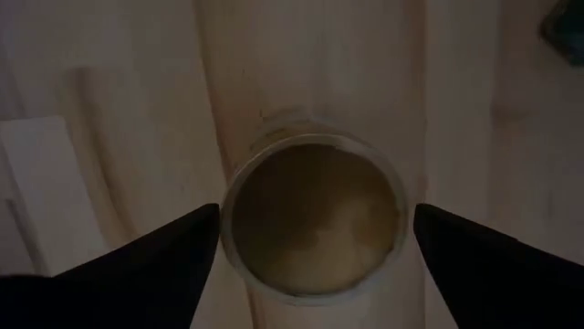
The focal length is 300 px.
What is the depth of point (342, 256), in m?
0.098
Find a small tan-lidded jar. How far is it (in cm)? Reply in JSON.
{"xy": [315, 222], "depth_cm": 9.7}
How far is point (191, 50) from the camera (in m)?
0.180
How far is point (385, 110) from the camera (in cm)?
19.6
